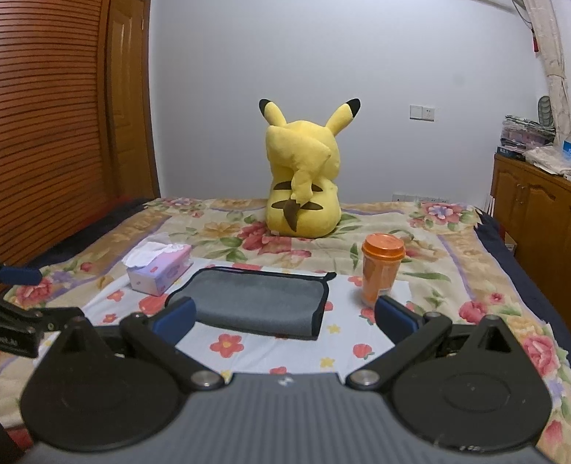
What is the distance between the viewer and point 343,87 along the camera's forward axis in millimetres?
1521

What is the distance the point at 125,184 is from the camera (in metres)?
1.66

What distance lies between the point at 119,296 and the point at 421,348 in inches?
24.64

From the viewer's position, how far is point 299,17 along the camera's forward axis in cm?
136.3

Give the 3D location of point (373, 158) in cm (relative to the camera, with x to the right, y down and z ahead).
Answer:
(57.0, -47.9, 166.3)

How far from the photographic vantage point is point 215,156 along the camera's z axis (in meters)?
1.88

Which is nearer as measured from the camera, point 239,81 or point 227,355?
point 227,355

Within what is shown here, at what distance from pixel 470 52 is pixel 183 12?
206.0 cm

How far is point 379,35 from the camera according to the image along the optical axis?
1315mm

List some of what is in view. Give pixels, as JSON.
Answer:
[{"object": "slatted wooden door", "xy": [58, 115]}]

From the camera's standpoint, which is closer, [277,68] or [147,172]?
[277,68]

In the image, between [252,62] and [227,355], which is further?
[252,62]

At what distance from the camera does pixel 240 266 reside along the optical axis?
2.140ft

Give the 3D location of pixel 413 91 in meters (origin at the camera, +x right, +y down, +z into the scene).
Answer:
(0.813, -0.898, 1.419)

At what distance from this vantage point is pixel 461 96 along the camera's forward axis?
4.375 ft

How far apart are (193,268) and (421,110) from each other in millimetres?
1616

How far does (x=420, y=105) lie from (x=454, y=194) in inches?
25.62

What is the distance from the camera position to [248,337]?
438mm
